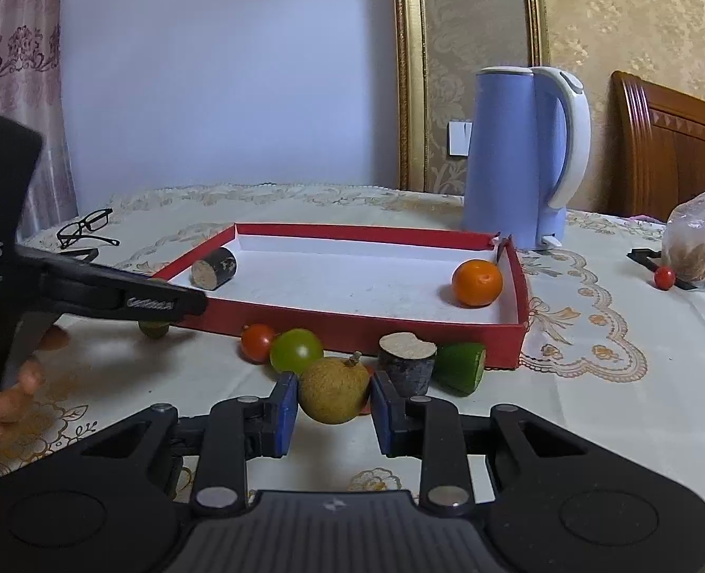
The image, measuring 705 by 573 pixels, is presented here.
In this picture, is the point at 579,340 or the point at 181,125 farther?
the point at 181,125

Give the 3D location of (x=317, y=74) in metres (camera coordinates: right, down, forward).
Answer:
(-0.094, -0.612, 1.020)

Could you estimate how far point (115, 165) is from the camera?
1.19 meters

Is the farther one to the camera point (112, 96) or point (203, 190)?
point (112, 96)

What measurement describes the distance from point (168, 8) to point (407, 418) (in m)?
1.40

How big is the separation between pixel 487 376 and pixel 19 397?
0.916 feet

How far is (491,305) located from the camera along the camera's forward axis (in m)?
0.34

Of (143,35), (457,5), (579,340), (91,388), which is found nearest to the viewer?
(91,388)

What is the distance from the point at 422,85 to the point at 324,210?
0.52 m

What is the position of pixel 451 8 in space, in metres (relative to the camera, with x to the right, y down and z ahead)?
(0.270, -0.725, 0.824)

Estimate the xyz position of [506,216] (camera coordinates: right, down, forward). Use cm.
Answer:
(19.6, -8.8, 46.8)

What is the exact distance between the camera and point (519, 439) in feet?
0.24

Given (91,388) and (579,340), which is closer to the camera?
(91,388)

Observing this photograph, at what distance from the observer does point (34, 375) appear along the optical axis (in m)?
0.14

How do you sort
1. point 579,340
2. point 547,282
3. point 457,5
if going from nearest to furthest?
point 579,340, point 547,282, point 457,5

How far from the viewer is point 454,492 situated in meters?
0.06

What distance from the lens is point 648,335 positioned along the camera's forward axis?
0.912 feet

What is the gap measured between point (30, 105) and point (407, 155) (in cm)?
135.0

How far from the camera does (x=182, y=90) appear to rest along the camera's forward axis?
1065 mm

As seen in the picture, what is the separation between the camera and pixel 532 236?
46.6 centimetres

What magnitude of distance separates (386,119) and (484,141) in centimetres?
66.5

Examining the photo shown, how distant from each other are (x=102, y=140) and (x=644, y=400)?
5.146ft

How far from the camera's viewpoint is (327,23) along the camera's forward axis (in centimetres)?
95.2
